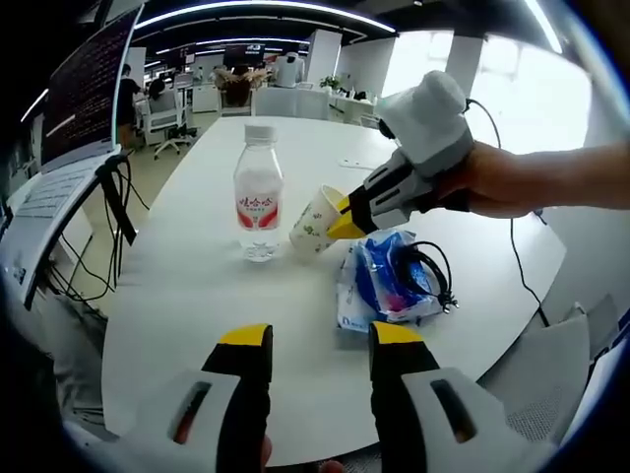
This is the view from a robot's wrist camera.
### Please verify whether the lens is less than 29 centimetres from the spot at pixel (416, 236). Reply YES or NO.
NO

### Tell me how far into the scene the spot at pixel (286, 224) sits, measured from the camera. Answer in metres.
~0.335 metres

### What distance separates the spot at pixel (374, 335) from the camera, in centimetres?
~9.6 centimetres

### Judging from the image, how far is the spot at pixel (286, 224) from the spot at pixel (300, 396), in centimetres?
~25.2 centimetres

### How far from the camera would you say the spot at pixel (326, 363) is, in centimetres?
~18.7 centimetres

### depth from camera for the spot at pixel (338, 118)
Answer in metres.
~3.917 metres

